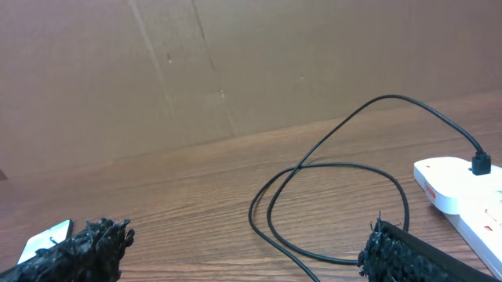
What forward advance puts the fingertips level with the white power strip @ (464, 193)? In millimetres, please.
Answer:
141 millimetres.
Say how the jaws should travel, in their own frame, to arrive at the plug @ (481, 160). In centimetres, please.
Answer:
Right 23.5 centimetres, down 5.4 centimetres and forward 15.3 centimetres.
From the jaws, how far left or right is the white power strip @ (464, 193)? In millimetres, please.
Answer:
Right 219 millimetres.
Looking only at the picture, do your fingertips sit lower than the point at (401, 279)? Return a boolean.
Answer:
False.
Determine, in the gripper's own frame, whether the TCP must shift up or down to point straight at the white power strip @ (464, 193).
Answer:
Down.
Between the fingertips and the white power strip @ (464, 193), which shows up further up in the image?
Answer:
The white power strip @ (464, 193).
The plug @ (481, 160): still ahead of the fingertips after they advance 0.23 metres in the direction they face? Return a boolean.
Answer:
False
